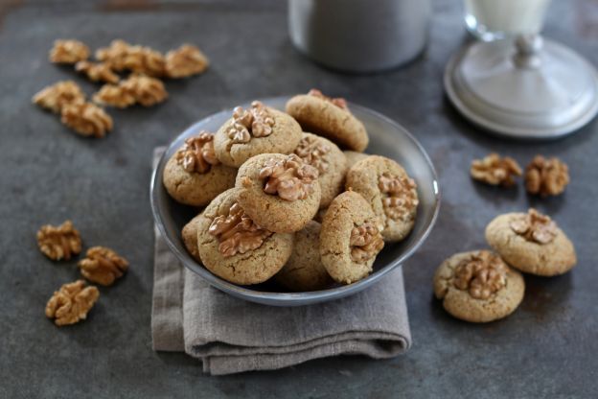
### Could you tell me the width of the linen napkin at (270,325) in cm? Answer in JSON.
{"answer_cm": 15.3}

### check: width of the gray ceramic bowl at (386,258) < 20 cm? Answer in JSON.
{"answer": true}

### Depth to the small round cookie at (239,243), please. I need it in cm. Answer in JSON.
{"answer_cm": 57.0}

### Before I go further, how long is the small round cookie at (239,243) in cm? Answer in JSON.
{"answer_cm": 5.3}

